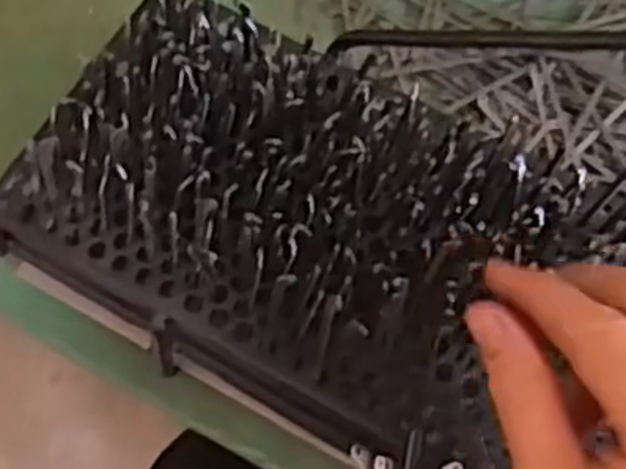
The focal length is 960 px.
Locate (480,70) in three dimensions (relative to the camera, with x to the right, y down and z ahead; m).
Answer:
(0.095, -0.093, 0.541)

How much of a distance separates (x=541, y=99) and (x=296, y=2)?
0.499 ft

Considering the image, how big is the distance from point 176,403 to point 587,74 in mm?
284

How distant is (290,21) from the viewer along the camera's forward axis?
552mm

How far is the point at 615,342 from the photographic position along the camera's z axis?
0.278m

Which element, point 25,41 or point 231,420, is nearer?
point 231,420

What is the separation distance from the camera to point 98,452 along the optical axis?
1066 mm

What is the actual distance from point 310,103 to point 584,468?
179 millimetres

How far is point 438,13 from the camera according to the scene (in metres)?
0.558

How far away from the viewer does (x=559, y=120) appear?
52.6 cm

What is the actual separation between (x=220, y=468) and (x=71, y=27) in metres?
0.274

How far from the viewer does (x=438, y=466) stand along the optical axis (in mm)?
362

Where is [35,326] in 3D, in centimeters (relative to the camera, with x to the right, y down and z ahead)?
(-13.7, 4.5, 47.6)

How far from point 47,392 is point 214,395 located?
0.664 metres

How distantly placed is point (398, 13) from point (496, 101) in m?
0.081

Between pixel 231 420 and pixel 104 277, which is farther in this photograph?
pixel 231 420

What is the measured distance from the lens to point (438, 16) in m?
0.557

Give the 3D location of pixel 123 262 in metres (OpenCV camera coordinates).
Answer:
(-0.080, 0.011, 0.407)

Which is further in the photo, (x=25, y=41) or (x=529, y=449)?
(x=25, y=41)

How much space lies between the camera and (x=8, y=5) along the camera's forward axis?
21.57 inches

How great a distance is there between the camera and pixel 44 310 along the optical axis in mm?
473

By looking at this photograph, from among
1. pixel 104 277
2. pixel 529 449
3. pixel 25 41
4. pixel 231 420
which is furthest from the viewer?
pixel 25 41

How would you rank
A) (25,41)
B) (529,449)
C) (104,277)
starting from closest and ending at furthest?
(529,449) < (104,277) < (25,41)
